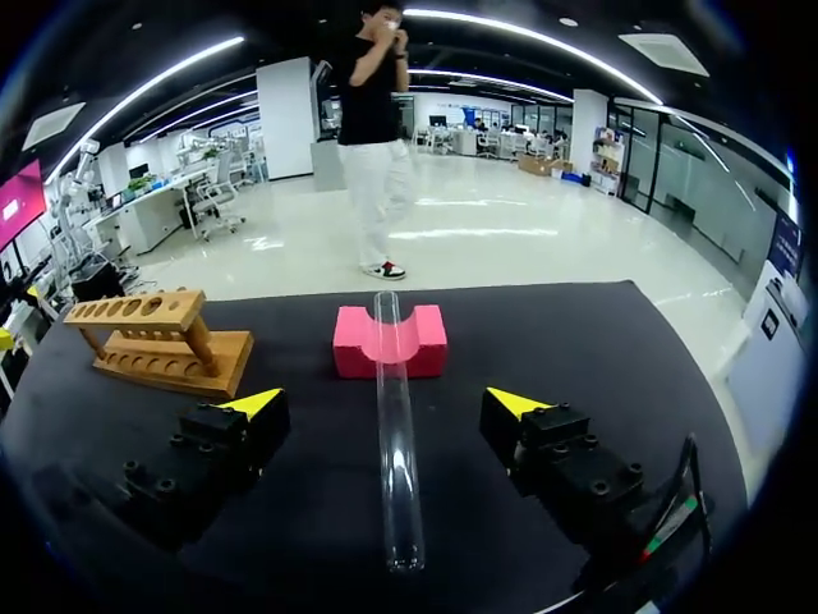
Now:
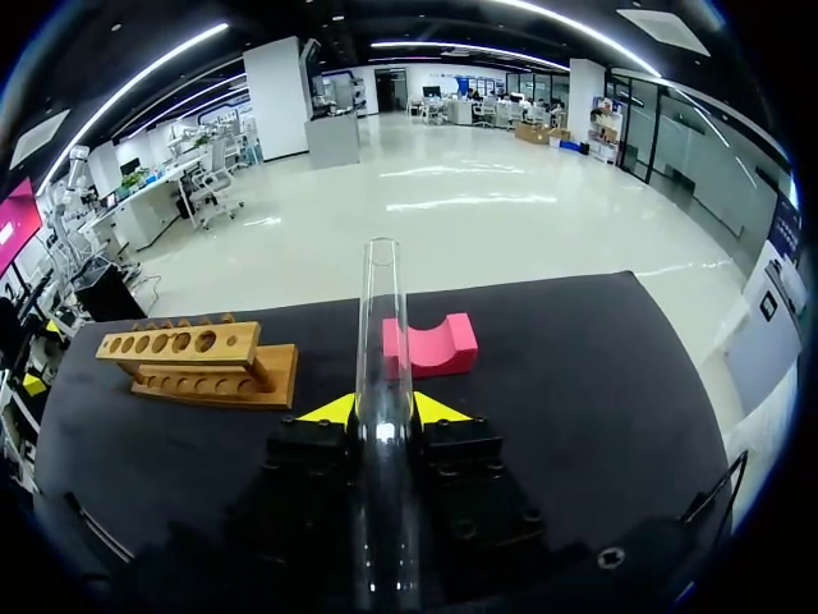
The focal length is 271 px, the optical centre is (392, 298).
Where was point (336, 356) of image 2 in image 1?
[295, 348]
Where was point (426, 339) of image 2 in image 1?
[393, 334]
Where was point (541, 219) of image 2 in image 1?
[540, 249]
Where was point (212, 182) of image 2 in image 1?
[216, 195]
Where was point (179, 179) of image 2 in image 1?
[184, 188]
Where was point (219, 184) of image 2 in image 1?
[222, 197]
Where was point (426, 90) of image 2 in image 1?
[432, 119]
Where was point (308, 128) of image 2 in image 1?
[314, 150]
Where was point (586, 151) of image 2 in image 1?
[587, 183]
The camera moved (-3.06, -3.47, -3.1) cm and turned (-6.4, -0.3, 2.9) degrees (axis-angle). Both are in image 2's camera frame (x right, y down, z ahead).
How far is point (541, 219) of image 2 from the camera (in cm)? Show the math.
Same point in image 1: (540, 249)
Lens distortion: too large to triangulate
Estimated depth ≈ 209.9 cm
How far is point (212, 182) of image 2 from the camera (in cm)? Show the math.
Same point in image 1: (216, 195)
Lens distortion: too large to triangulate
Estimated depth ≈ 238.2 cm
